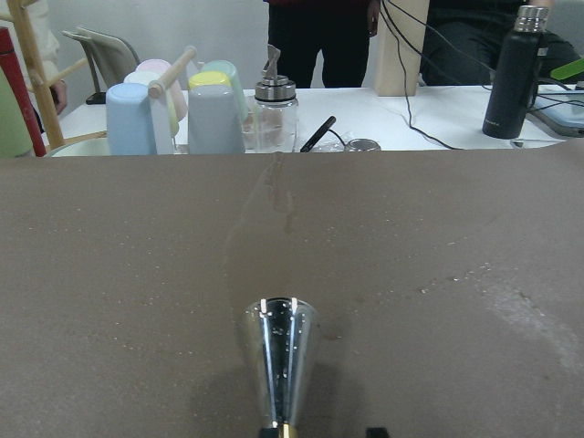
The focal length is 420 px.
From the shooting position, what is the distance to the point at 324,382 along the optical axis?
9.02 inches

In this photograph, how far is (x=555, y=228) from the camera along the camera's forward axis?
35.6cm

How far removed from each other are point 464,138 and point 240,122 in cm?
48.3

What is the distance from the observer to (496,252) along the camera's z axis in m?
0.328

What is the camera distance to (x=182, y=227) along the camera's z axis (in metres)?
0.361

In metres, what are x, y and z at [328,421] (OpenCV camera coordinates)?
(0.018, 0.099, 0.211)

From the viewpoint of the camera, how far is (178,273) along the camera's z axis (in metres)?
0.308

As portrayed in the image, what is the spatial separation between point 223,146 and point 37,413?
1.209ft

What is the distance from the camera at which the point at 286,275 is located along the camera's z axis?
0.306 metres

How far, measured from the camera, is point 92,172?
1.486ft

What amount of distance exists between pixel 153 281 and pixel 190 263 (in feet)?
0.099

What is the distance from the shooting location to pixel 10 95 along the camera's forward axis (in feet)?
1.693

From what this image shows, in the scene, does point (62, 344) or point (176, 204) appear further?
point (176, 204)

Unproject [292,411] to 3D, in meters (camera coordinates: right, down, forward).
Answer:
(0.000, 0.078, 0.174)

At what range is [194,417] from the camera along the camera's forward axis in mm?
212

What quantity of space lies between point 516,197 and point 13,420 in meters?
0.418

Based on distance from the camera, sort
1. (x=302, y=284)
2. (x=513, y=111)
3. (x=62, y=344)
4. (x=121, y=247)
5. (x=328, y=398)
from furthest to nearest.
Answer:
(x=513, y=111)
(x=121, y=247)
(x=302, y=284)
(x=62, y=344)
(x=328, y=398)

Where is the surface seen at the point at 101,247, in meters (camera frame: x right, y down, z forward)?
(-0.151, 0.021, 0.335)

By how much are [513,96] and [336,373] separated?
0.720 m

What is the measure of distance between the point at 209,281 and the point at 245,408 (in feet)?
0.345

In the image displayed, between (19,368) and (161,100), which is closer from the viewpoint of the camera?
(19,368)

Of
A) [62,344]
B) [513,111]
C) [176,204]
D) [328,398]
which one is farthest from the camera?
[513,111]

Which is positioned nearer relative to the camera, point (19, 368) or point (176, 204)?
point (19, 368)
